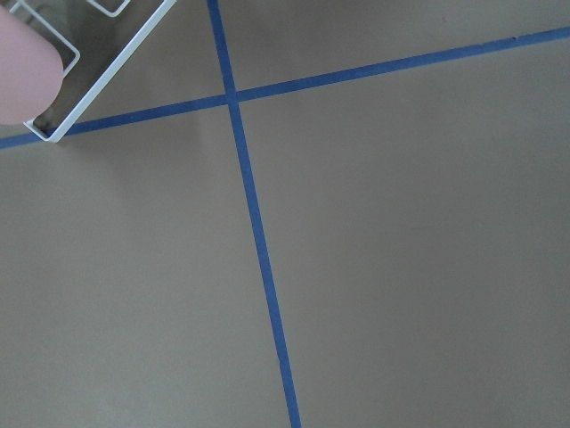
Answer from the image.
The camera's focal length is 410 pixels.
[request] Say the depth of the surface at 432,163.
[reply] 38.5 cm
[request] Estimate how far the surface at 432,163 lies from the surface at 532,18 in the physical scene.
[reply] 16.1 cm
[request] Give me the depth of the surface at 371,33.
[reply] 38.0 cm
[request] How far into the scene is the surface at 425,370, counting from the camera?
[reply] 39.4 cm
